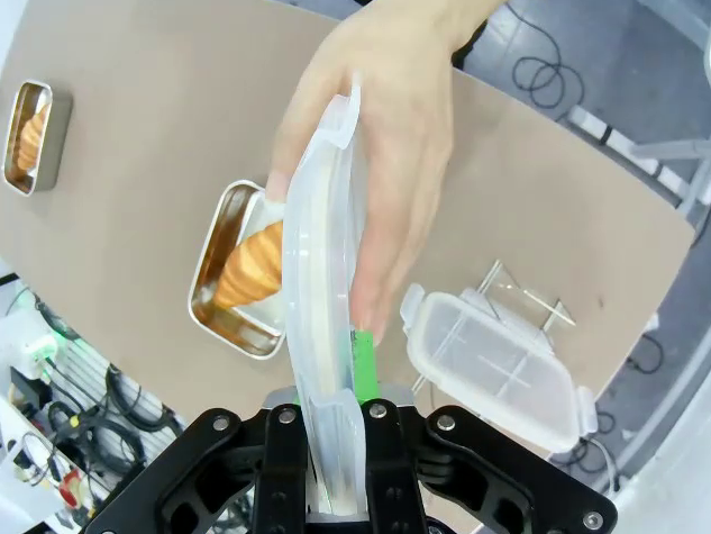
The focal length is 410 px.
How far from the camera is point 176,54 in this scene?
499 mm

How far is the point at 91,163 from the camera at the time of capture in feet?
1.876

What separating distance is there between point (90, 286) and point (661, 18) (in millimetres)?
1792

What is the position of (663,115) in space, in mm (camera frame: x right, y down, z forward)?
(999, -500, 991)

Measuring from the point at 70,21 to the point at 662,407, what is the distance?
225.4 cm

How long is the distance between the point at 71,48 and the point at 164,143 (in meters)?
0.378

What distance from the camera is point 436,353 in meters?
0.325

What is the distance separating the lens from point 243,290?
0.484 m

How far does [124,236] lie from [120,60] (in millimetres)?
296

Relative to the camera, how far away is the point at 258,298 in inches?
19.31

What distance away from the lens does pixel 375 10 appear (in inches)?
7.63

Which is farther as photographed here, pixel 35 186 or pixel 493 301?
pixel 35 186

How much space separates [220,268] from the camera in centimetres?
51.5

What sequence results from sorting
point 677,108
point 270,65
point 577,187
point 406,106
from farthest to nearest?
point 677,108 → point 270,65 → point 577,187 → point 406,106

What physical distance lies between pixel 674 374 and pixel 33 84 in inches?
85.17

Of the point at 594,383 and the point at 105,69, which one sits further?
the point at 105,69

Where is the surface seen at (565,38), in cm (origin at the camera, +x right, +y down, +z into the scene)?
(66.9, -73.4, 104.0)

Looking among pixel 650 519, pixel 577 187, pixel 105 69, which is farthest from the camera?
pixel 650 519

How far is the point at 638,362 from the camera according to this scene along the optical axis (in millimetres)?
1299

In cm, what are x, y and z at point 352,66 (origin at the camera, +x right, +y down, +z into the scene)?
(-0.2, -10.3, 19.3)

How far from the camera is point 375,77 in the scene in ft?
0.630

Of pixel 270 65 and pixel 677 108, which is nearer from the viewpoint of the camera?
pixel 270 65

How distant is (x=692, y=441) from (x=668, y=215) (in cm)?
151.1
